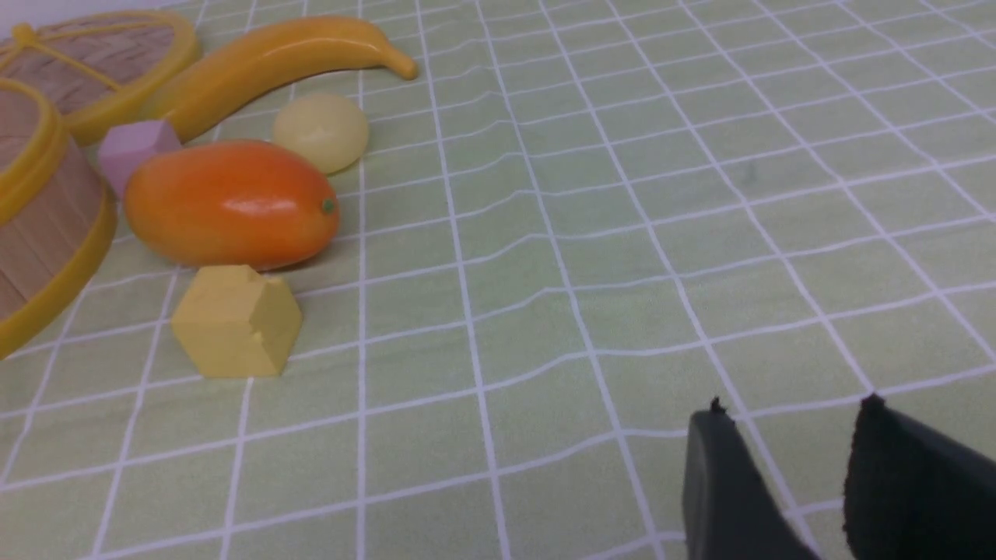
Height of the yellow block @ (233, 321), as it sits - 3.6 centimetres
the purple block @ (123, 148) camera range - 40.4 centimetres
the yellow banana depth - 48.8 centimetres
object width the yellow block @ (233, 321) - 5.4 centimetres
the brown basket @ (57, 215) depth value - 35.9 centimetres
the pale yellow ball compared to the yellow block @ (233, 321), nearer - the yellow block
